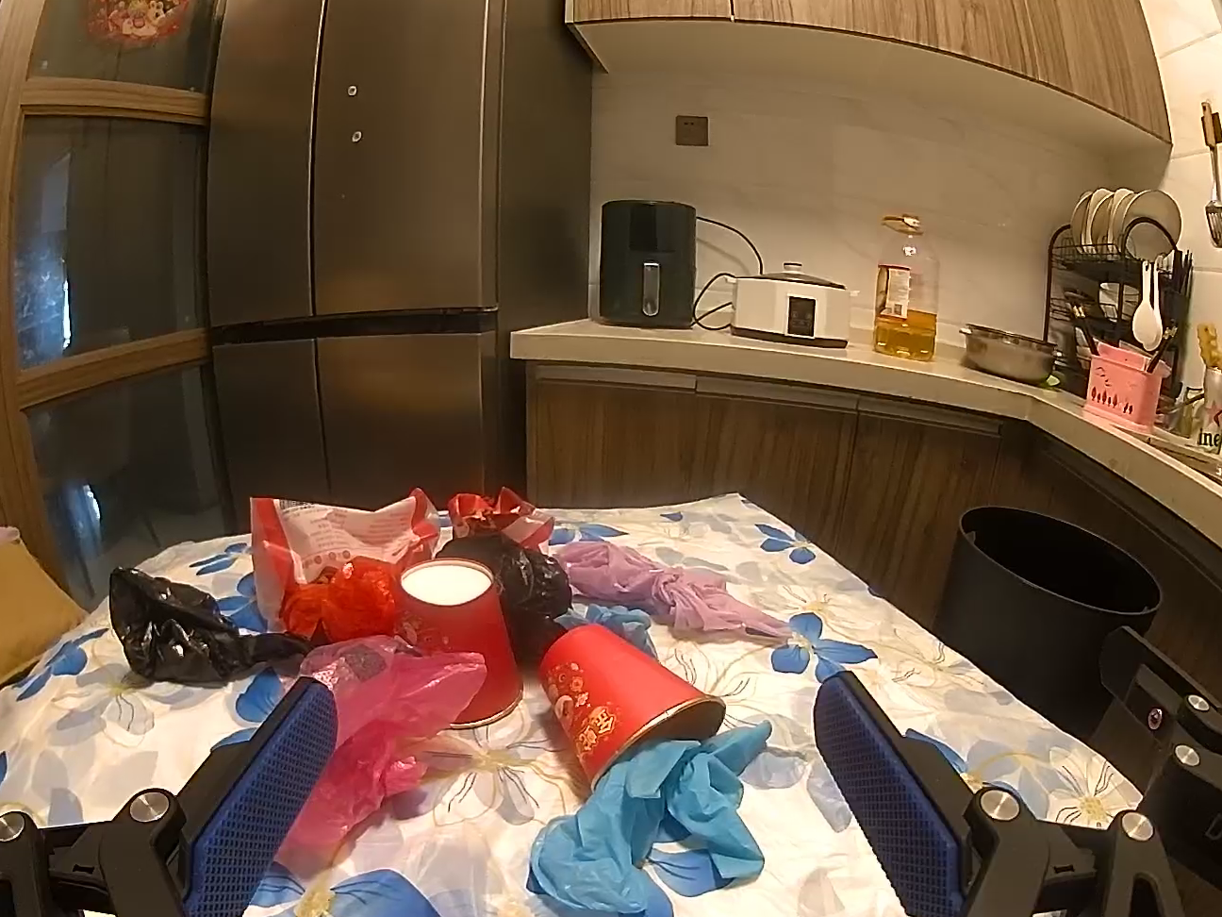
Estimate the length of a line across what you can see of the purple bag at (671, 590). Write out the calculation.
Actual size ≈ 4.4 cm
Edges: (662, 623), (679, 567)
Size in pixels = √((679 − 662)² + (623 − 567)²) = 59 px
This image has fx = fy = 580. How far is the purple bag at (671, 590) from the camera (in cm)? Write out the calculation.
Distance from the camera = focal length × actual size ÷ size in pixels = 580 × 4.4 ÷ 59 = 43.3 cm
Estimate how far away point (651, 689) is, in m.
0.279
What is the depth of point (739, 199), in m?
1.325
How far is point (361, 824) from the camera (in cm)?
24.1
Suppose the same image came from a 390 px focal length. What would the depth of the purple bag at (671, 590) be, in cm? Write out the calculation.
Distance from the camera = focal length × actual size ÷ size in pixels = 390 × 4.4 ÷ 59 = 29.1 cm
